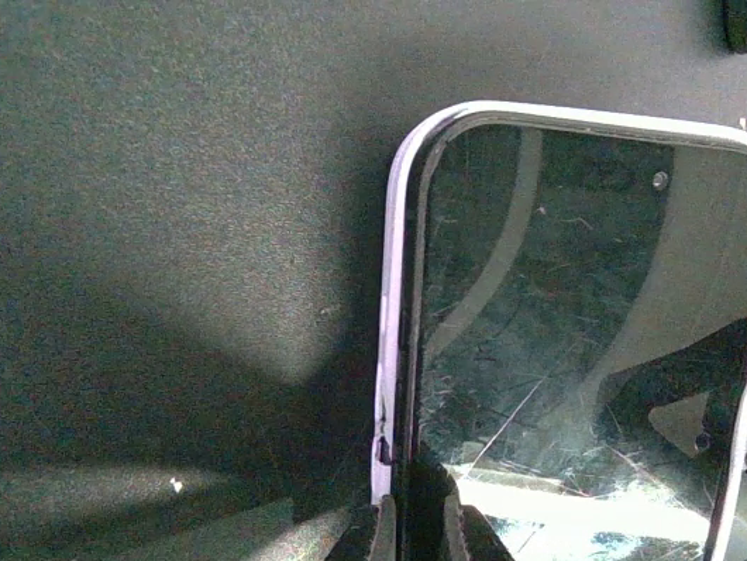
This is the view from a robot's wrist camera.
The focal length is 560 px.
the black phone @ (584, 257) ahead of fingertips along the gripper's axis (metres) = 0.028
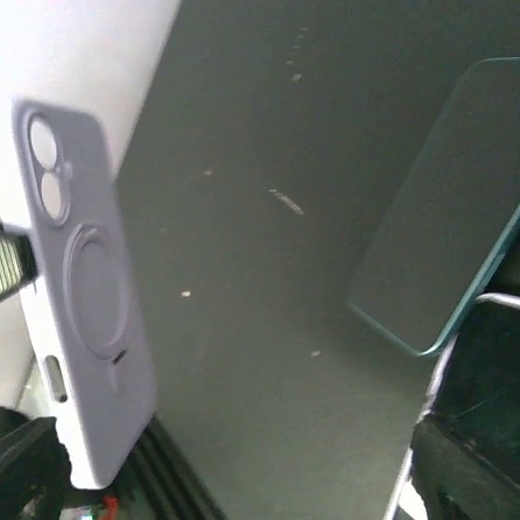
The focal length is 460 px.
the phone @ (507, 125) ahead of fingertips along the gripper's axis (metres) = 0.161
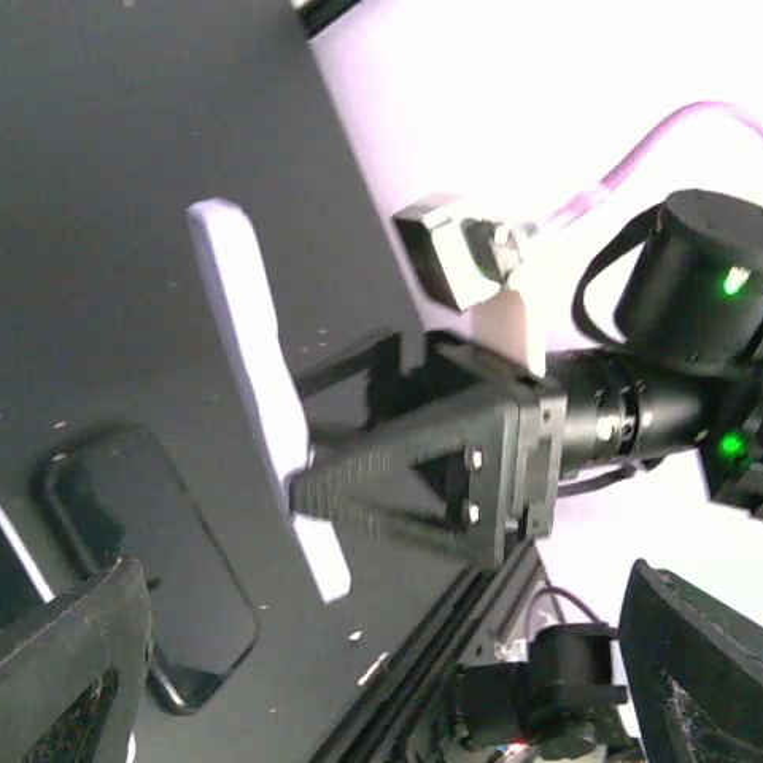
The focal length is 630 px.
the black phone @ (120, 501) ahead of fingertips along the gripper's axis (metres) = 0.203
